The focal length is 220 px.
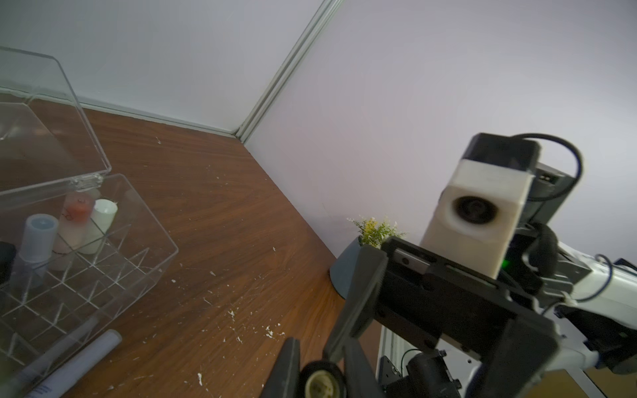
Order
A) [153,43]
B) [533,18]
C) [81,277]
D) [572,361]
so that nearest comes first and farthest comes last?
[81,277] → [572,361] → [153,43] → [533,18]

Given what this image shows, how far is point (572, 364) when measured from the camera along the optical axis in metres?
0.335

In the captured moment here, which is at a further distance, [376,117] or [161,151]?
[376,117]

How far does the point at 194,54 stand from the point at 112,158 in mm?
268

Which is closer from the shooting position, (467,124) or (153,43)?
(153,43)

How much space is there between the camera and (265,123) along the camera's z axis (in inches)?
28.85

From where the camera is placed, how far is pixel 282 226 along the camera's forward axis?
0.585m

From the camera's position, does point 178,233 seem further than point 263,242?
No

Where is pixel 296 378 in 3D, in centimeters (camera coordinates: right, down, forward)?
(-0.7, 4.9, 7.3)

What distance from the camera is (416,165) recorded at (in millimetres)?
602

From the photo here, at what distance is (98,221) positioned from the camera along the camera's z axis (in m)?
0.223

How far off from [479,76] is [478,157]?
0.576 meters

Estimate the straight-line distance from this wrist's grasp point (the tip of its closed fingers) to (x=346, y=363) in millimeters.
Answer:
21

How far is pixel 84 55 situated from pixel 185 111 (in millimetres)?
200

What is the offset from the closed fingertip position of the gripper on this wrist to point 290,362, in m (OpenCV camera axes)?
(-0.010, -0.004, -0.019)

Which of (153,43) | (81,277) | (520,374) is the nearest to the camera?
(520,374)

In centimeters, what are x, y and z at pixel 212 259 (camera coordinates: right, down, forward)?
(-17.6, 6.7, 37.0)

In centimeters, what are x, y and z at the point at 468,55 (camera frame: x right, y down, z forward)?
(35.3, -35.5, 52.7)

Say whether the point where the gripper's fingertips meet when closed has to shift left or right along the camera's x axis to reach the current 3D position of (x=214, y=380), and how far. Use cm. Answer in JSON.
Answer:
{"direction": "left", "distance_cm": 12.4}

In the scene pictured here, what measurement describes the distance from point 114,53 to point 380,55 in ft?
1.872

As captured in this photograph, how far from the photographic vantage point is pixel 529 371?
10.1 centimetres

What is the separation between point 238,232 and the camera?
1.493 feet

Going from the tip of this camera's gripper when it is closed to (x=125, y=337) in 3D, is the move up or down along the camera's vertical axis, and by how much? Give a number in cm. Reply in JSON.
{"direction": "down", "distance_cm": 6.8}

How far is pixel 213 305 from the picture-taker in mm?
322

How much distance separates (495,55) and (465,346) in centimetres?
63.4

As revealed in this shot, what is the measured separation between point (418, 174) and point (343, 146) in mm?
221

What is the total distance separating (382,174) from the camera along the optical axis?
63.5cm
